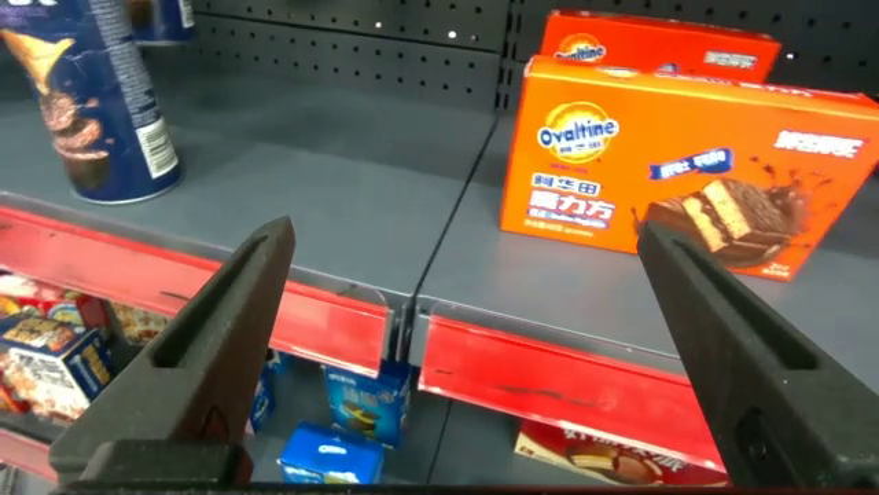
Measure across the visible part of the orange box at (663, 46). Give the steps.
Physical size ≈ 17.1 cm
Opposite edges: (546, 34), (775, 58)
Size in pixels = √((775 - 546)² + (58 - 34)²) = 230 px
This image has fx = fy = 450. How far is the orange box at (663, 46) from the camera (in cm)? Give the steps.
Distance = focal length × physical size / size in pixels = 450 × 17.1 / 230 = 33.5 cm
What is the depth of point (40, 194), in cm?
30.7
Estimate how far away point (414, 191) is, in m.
0.323
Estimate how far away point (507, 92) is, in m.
0.439
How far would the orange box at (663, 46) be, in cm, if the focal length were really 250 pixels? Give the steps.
Distance = focal length × physical size / size in pixels = 250 × 17.1 / 230 = 18.6 cm
